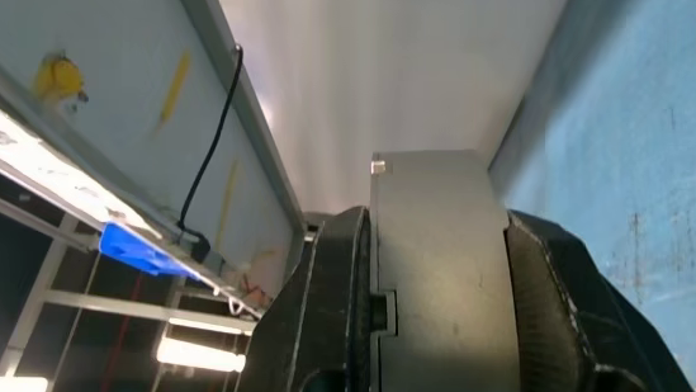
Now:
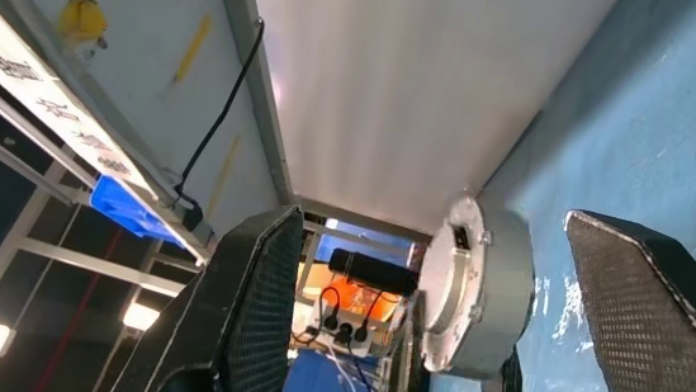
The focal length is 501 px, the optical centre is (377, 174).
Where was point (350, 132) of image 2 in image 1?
[345, 142]
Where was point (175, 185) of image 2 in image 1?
[177, 222]
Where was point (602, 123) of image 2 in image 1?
[580, 101]
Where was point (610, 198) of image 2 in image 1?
[594, 175]
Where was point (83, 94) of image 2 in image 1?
[67, 150]
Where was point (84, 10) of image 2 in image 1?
[58, 70]
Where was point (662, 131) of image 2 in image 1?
[631, 103]
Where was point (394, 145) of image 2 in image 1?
[390, 148]
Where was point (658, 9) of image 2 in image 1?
out of view
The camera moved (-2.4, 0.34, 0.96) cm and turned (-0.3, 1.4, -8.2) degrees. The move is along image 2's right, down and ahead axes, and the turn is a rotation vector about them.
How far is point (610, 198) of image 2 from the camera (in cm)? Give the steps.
Match in image 1: (594, 175)
Lens distortion: small
Without the rotation = (594, 175) rotated by (0.3, -1.4, 8.2) degrees = (577, 202)
Disparity in x = 577 - 610 = -33 px
Pixels from centre = 577 - 377 = 200 px
Depth = (focal length · move right - pixels from centre · move ahead) / disparity = (501 · (-2.4) - 200 · 0.96) / (-33) = (-1202.4 - 192) / (-33) = -1394.4 / (-33) = 42.3 cm
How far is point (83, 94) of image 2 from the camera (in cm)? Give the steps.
Match in image 1: (67, 150)
Lens distortion: small
Without the rotation = (67, 150) rotated by (0.3, -1.4, 8.2) degrees = (57, 101)
Disparity in x = 57 - 83 = -26 px
Pixels from centre = 57 - 377 = -320 px
Depth = (focal length · move right - pixels from centre · move ahead) / disparity = (501 · (-2.4) - (-320) · 0.96) / (-26) = (-1202.4 - (-307.2)) / (-26) = -895.2 / (-26) = 34.4 cm
